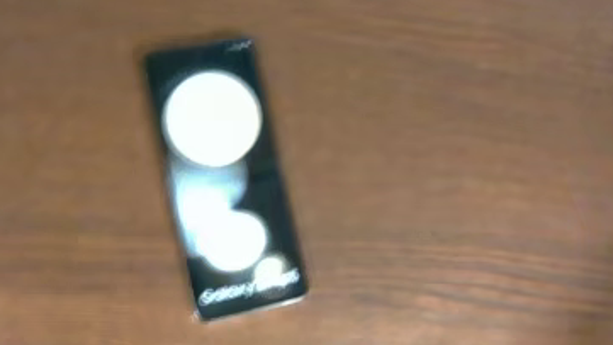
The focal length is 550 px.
Question: the depth at the phone at [223, 180]?
Answer: around 33.2 centimetres

Question: Estimate the camera's range to the spot at pixel [459, 315].
Answer: around 36.7 centimetres

Question: From where this photo was taken, how far away is the spot at pixel [484, 254]?
Answer: around 37.9 centimetres

Question: does the camera sit more than 70 centimetres from the spot at pixel [308, 337]
True or false?
Answer: false

Question: Find out if the spot at pixel [374, 203] is farther than 20 centimetres from the camera
True or false?
Answer: true

Question: How far back from the lens is the spot at pixel [551, 141]?
Answer: around 40.7 centimetres

